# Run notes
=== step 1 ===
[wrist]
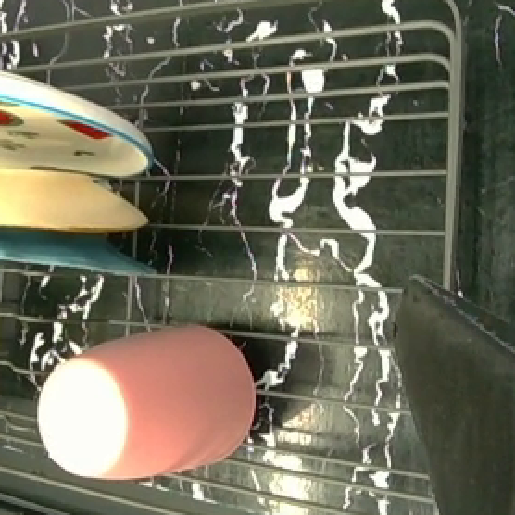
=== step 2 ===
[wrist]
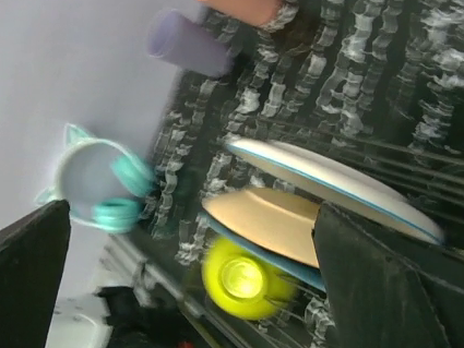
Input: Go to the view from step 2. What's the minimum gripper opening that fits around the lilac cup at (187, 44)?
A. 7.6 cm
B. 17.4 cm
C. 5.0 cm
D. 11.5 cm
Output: A.
